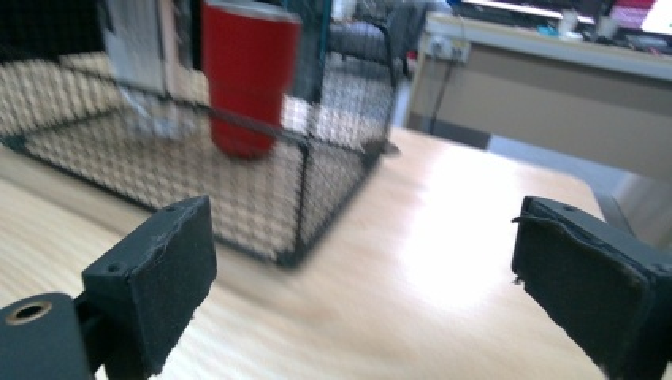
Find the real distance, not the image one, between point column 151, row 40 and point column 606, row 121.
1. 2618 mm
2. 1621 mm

2

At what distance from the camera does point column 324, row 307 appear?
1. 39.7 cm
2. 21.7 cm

2

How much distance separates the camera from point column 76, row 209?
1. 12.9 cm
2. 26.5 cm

2

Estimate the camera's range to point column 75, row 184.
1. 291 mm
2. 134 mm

1

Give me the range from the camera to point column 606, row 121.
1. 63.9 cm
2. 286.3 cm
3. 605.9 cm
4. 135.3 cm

4

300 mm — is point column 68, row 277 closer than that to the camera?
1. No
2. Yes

2

